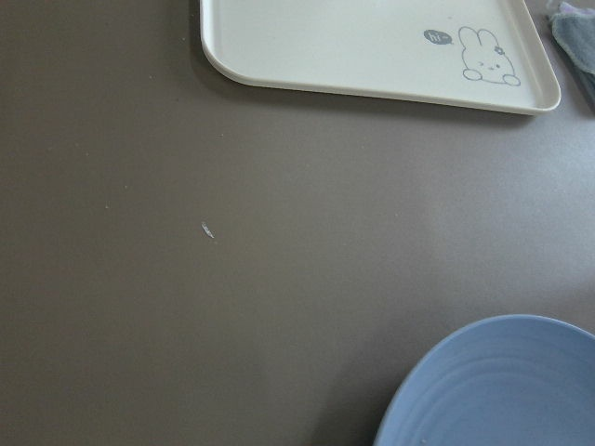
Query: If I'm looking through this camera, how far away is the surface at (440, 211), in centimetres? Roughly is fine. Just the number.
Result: 30
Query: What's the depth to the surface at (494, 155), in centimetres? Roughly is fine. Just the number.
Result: 34
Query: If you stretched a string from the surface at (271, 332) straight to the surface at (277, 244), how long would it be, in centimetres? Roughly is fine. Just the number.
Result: 5
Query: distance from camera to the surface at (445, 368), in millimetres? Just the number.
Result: 237
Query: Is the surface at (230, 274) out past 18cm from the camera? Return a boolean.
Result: True
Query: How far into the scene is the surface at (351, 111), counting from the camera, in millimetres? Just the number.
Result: 317
